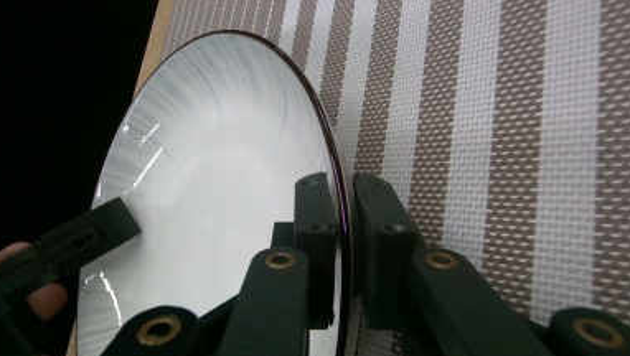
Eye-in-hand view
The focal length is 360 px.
Estimate the camera's range to the point at 225,50. [centimetres] -> Roughly 14.6cm from the viewpoint.
How far does the camera sit from the point at 488,216? [centimetres] -> I'd say 9.4cm.
Find the distance between the point at 150,160 and the camera. [centimetres] -> Looks like 19.6cm.
Depth to the point at 508,281, please. [centimetres] -> Depth: 8.7cm.
